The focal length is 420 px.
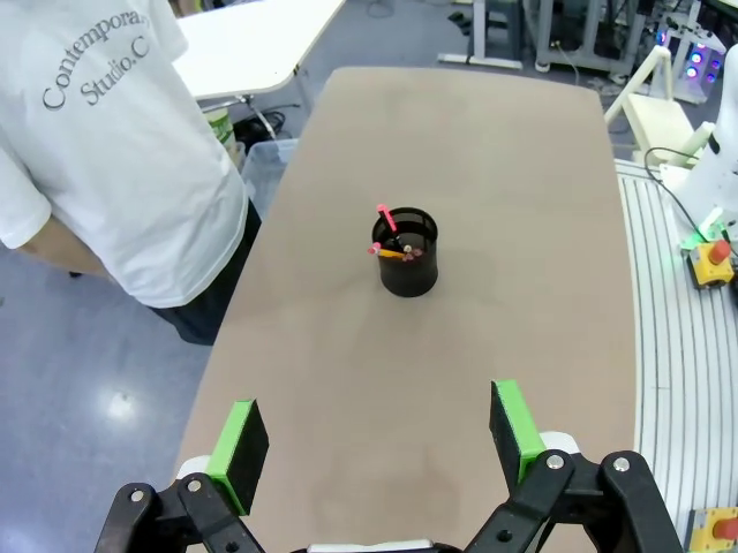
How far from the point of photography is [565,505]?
88 millimetres

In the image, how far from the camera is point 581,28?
1.983 m

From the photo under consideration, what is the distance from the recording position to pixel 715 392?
0.563 m

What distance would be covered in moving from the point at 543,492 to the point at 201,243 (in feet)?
2.388

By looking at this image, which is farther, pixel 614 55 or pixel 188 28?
pixel 614 55

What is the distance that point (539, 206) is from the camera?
25.01 inches

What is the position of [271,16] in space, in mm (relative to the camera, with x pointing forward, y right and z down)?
(1113, -321, -848)

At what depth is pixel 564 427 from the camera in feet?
1.547

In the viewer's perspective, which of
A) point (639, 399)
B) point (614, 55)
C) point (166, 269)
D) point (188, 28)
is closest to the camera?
point (639, 399)

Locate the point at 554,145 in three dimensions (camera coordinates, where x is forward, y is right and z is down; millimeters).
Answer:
(696, 334, -255)

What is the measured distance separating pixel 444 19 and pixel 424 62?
68.0 centimetres

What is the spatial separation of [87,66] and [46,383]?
198.1 cm

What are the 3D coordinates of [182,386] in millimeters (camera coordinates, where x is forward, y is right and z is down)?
(1578, -787, 425)

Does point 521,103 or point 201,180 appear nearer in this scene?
point 201,180

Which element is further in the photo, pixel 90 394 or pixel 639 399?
pixel 90 394

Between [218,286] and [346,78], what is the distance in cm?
53.2

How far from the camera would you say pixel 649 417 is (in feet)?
1.872

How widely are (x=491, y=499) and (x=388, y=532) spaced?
131 millimetres

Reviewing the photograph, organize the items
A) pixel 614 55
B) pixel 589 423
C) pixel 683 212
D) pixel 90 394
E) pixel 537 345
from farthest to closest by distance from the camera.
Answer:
pixel 614 55
pixel 90 394
pixel 683 212
pixel 537 345
pixel 589 423

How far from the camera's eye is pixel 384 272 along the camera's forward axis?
557 millimetres

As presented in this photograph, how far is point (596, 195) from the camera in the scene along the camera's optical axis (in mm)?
633

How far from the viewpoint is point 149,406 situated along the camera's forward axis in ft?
5.088

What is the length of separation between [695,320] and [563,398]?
1.337 feet
